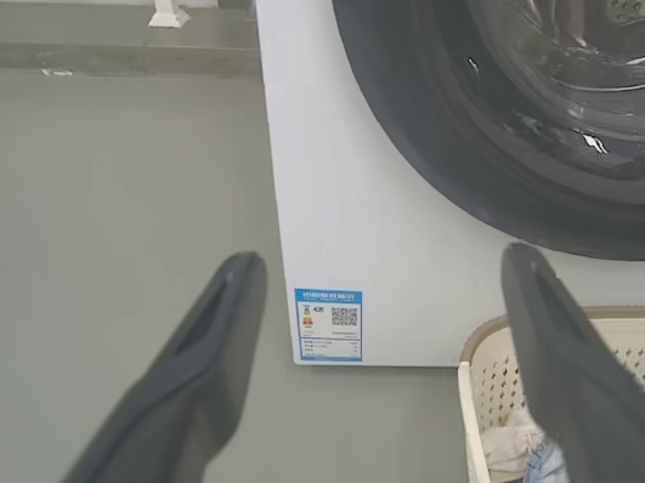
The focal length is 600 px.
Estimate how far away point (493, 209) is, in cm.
47.4
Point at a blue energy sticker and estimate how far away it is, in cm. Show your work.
Pixel: (328, 308)
Edges: (298, 324), (361, 326)
Size in pixels = √((361 - 298)² + (326 - 324)²) = 63 px
True size ≈ 6.1 cm
Distance = focal length · true size / size in pixels = 600 · 6.1 / 63 = 58.1 cm
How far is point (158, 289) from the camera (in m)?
0.728
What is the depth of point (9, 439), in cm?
55.8
